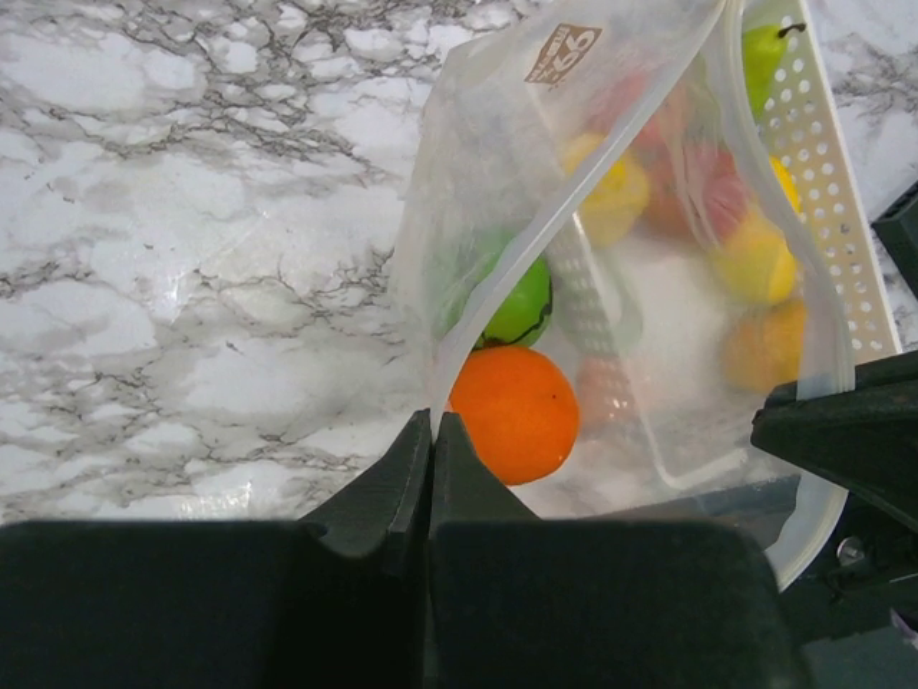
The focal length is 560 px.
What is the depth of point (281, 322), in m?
0.387
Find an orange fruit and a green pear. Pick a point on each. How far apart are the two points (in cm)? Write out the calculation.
Orange fruit: at (514, 401), depth ≈ 26.4 cm
Green pear: at (763, 42), depth ≈ 36.0 cm
Difference in the image plane ≈ 28.1 cm
Depth difference = 36.0 − 26.4 = 9.6 cm
Straight-line distance = √(difference in the image plane² + depth difference²) = √(28.1² + 9.6²) = 29.7 cm
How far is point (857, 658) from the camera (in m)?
0.507
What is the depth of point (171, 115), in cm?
36.6
